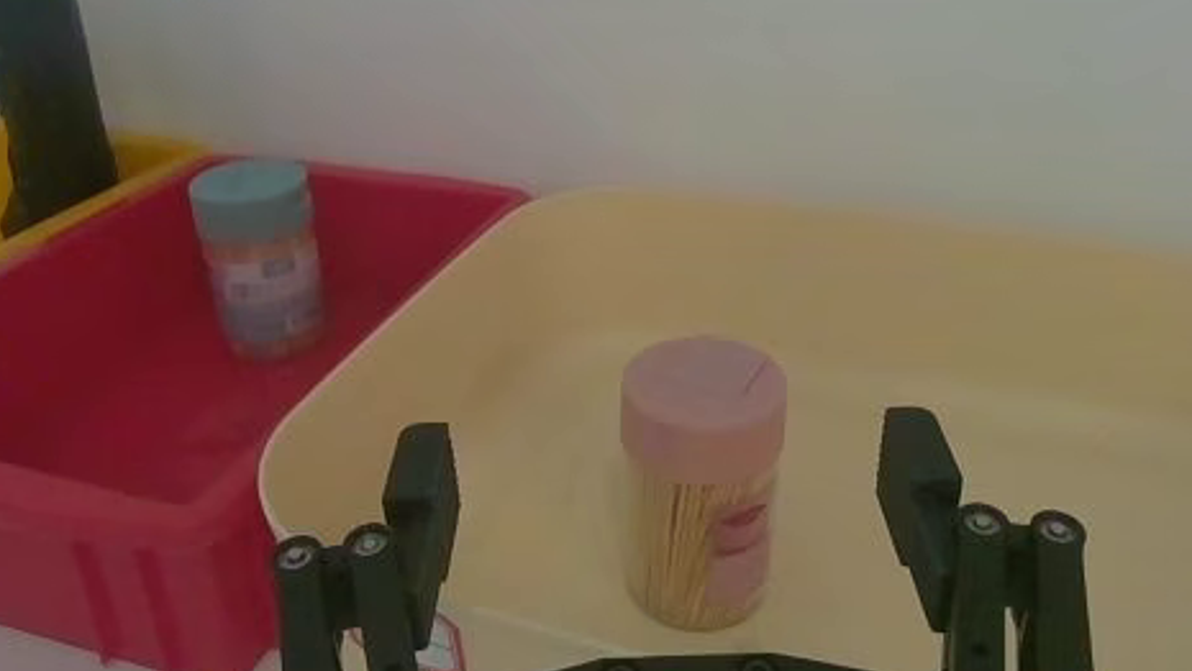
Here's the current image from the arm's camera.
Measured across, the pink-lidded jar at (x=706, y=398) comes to 43 millimeters.
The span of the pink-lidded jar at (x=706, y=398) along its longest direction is 92 millimeters.
